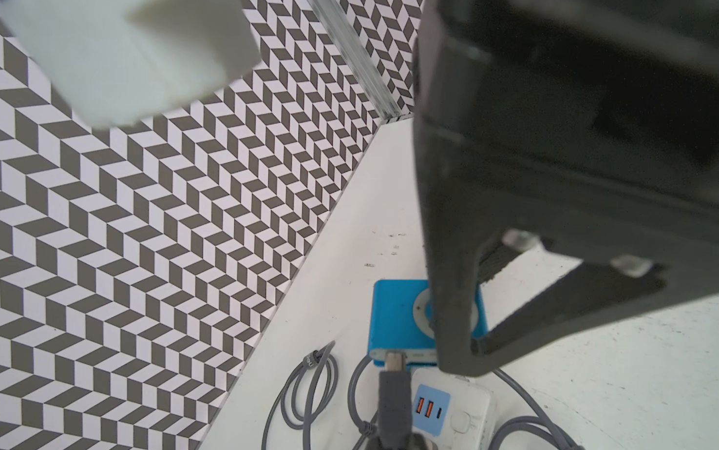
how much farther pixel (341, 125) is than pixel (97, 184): 23.4cm
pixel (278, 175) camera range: 56.9cm
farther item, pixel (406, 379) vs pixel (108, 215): Pixel (108, 215)
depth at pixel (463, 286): 7.1cm
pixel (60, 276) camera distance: 39.5cm
